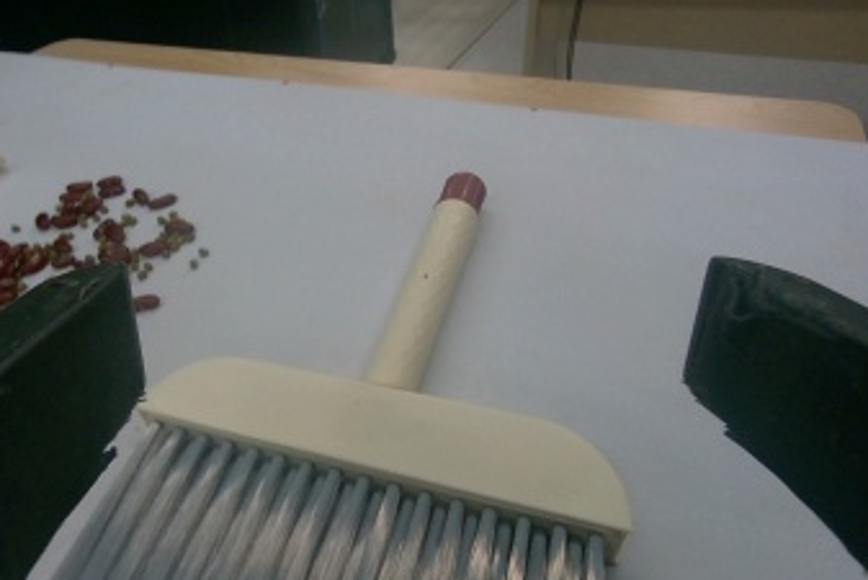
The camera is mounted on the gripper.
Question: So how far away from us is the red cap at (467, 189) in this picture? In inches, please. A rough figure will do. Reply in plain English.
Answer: The red cap at (467, 189) has a depth from the camera of 11 in.

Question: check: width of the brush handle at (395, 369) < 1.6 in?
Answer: yes

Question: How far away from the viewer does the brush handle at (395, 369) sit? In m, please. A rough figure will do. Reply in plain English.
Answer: The brush handle at (395, 369) has a depth from the camera of 0.21 m.

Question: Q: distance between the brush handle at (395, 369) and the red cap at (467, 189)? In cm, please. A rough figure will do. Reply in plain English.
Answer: Straight-line distance, the brush handle at (395, 369) to the red cap at (467, 189): 11 cm.

